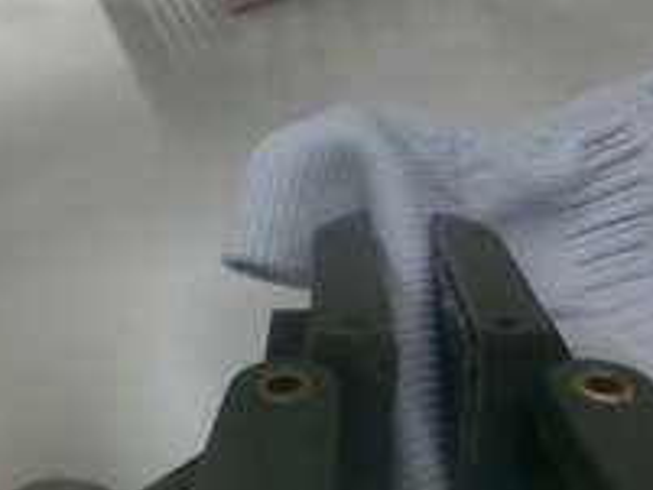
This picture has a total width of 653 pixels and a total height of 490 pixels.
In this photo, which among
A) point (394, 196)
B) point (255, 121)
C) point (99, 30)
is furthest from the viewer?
point (99, 30)

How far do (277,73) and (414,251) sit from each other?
135mm

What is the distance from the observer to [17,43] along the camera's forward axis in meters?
0.26

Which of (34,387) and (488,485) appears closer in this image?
(488,485)

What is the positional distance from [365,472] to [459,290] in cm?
2.4

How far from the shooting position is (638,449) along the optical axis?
60mm

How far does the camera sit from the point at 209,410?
0.16m

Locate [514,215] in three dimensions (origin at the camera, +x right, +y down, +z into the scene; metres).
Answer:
(0.043, -0.007, 0.161)

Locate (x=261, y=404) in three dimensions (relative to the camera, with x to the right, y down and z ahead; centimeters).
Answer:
(-0.6, 1.5, 6.8)

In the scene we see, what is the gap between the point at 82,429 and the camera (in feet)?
0.53

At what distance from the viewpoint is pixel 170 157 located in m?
0.21

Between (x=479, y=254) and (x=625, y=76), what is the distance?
14.1 cm

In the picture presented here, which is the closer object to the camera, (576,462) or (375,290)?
(576,462)

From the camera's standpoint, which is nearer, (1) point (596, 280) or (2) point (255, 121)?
(1) point (596, 280)

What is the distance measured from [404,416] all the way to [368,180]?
50mm

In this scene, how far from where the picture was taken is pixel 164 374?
0.17 metres

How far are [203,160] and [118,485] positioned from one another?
0.10m

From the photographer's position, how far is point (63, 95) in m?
0.24

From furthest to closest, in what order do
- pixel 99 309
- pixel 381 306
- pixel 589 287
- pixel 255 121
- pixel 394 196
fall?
pixel 255 121, pixel 99 309, pixel 589 287, pixel 394 196, pixel 381 306

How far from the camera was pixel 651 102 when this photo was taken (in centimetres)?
16.9

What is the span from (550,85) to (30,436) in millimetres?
168

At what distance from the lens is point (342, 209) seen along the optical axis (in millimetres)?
124

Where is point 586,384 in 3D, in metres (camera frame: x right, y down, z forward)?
(0.026, 0.014, 0.070)
